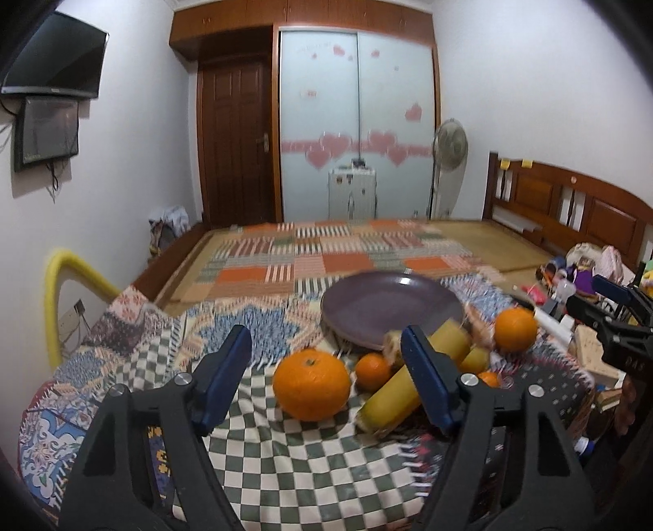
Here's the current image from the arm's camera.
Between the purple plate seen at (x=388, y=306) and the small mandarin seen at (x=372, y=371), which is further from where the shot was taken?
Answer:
the purple plate
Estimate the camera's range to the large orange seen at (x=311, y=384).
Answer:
17.6 cm
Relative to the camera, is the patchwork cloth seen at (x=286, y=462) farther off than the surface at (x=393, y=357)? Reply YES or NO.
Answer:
NO
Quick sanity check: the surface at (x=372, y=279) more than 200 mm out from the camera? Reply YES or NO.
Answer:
YES
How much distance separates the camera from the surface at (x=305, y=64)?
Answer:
167.2 cm
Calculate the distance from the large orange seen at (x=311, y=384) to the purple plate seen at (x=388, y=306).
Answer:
19.9 cm
